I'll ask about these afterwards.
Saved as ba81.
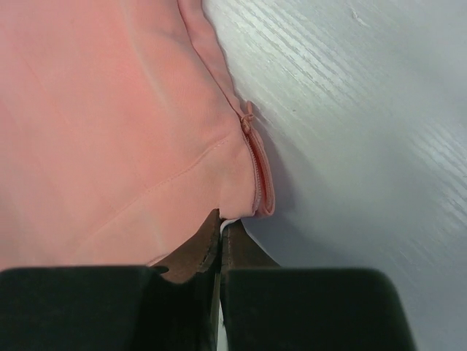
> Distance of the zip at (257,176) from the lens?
137 mm.
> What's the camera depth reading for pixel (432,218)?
115 mm.
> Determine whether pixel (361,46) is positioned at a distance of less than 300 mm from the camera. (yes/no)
Yes.
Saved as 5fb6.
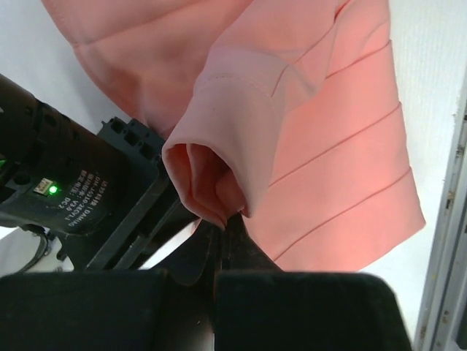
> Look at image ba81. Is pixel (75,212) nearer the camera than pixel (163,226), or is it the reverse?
Pixel (163,226).
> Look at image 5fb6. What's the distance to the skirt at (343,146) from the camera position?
233 mm.
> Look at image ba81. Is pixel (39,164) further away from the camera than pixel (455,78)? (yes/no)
Yes.
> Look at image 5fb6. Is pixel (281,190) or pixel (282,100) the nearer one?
Pixel (282,100).
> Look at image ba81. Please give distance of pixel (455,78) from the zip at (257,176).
86 mm.
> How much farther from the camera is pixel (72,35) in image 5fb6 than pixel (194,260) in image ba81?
117 mm.
